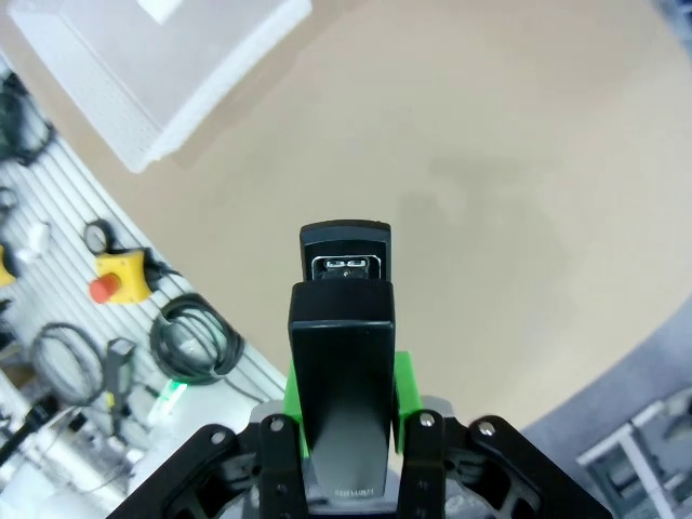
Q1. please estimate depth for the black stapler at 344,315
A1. 9.4 cm.

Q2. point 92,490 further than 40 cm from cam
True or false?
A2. True.

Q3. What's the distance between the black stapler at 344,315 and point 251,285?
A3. 32.3 cm.

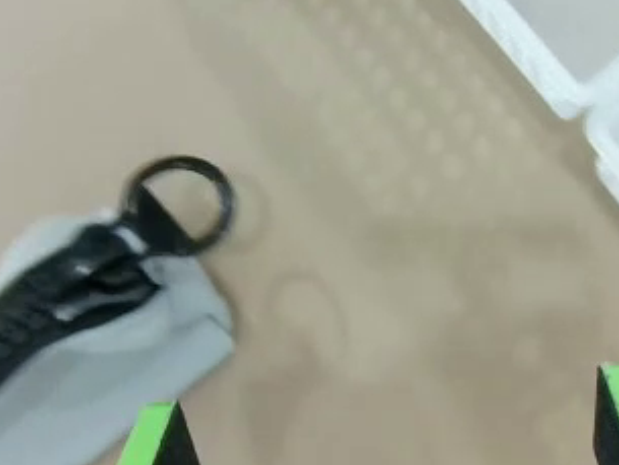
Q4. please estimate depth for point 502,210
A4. 28.8 cm.

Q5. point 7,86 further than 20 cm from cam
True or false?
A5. True.

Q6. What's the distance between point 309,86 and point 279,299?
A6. 9.2 cm.

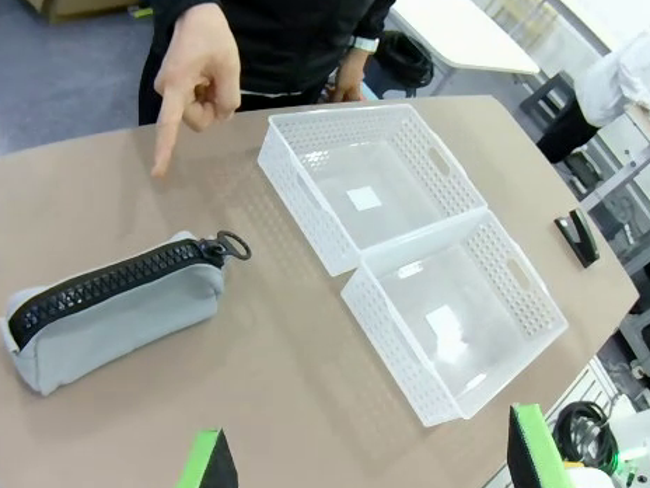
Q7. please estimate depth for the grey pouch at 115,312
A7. 41.9 cm.

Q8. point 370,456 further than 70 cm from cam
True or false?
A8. False.

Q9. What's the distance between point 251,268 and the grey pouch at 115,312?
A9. 18.7 cm.

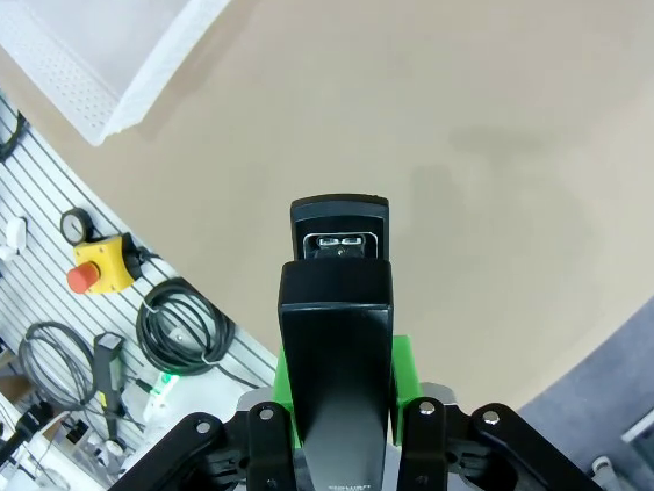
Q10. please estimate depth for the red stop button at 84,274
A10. 51.0 cm.

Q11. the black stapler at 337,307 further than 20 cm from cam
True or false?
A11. False.

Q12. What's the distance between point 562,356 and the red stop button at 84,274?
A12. 60.1 cm.

